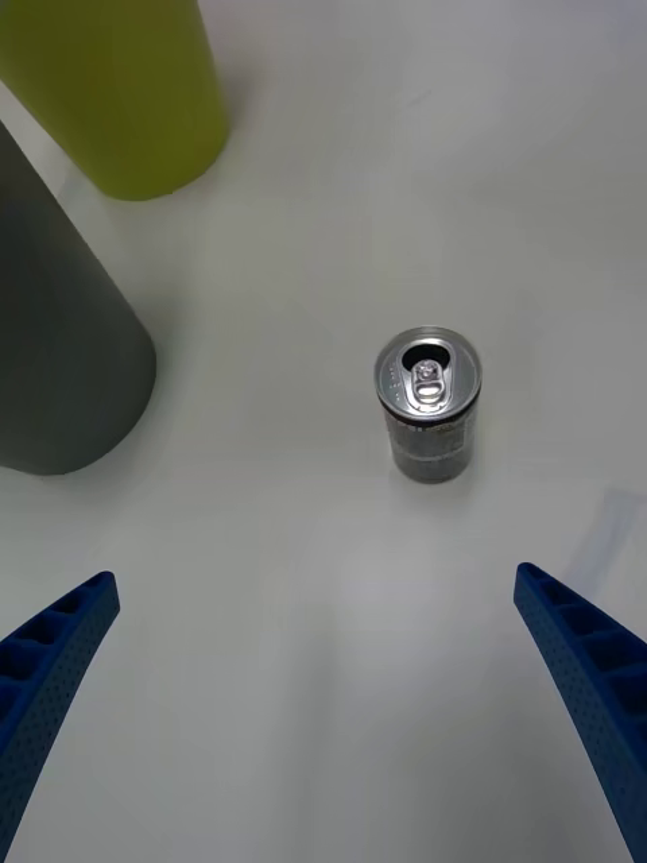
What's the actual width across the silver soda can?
It measures about 4.4 centimetres.
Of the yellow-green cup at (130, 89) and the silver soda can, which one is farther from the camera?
My answer is the yellow-green cup.
